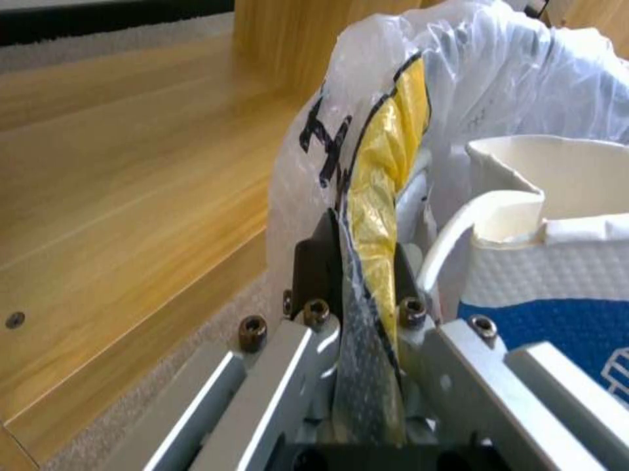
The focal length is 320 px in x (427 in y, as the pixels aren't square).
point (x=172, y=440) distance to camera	7 centimeters
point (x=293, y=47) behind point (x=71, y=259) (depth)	30 centimeters
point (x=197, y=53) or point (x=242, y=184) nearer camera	point (x=242, y=184)
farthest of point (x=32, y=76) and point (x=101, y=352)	point (x=32, y=76)
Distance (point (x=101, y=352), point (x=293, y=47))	53 centimeters
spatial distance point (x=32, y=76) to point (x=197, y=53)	28 centimeters
